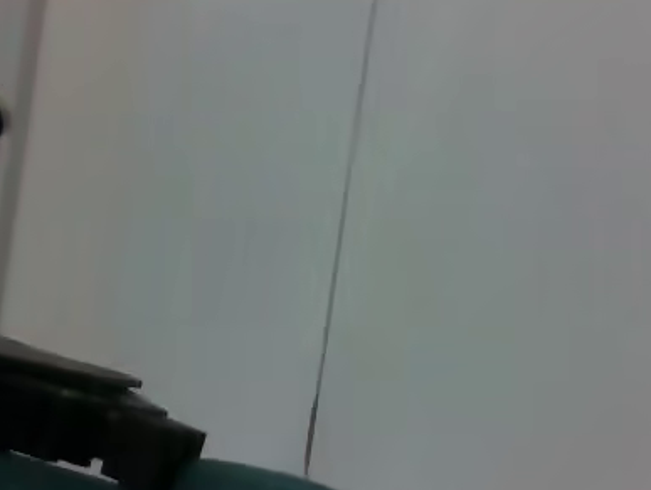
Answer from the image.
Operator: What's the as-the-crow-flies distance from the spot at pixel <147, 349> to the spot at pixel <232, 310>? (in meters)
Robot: Approximately 0.156 m.
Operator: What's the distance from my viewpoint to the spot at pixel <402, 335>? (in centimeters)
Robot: Approximately 65.9 cm.
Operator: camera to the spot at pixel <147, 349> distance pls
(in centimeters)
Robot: Approximately 95.5 cm.
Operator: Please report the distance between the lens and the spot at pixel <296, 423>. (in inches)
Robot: Approximately 29.4 in.
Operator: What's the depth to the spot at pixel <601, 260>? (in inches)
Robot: Approximately 21.1 in.
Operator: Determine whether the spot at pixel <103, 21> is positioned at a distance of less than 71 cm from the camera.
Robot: Nope.
